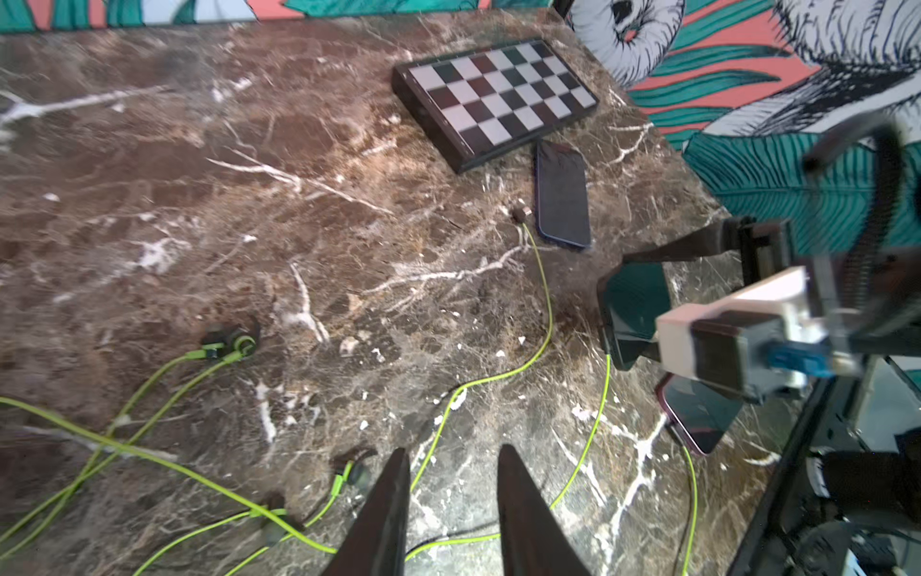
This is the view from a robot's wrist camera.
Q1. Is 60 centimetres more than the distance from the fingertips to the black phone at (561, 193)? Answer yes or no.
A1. yes

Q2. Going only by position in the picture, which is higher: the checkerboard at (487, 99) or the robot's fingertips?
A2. the checkerboard at (487, 99)

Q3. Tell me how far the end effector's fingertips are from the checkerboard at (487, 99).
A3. 410 millimetres

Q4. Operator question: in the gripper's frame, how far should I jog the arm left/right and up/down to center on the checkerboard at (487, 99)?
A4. right by 44 millimetres, up by 93 millimetres

